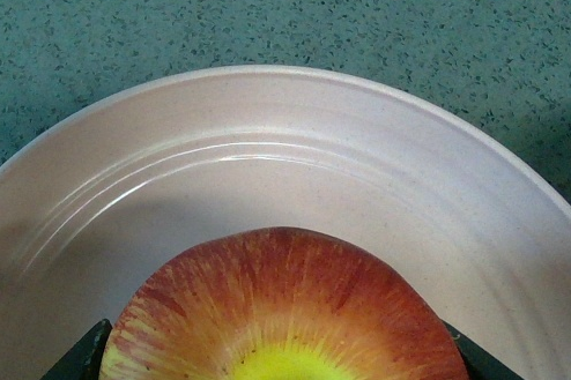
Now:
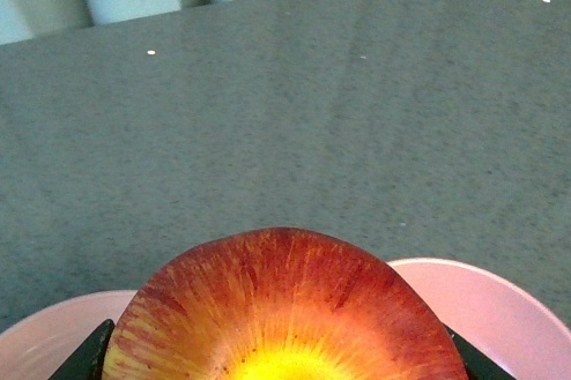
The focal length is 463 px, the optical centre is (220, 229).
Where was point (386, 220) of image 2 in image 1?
out of view
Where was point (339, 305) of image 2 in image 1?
moved
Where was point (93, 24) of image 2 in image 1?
out of view
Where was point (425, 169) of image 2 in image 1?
out of view
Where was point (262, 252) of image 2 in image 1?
moved
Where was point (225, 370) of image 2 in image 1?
moved
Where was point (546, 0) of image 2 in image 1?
out of view
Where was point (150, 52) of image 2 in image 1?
out of view
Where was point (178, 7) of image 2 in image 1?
out of view
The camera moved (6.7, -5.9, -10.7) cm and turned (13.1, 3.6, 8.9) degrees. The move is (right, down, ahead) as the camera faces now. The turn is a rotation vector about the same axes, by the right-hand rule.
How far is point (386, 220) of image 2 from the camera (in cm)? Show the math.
In image 1: out of view, so can't triangulate
Depth by eye ≈ 32.9 cm
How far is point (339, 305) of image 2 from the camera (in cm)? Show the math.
In image 1: it moved, so can't triangulate
Depth by eye ≈ 7.6 cm
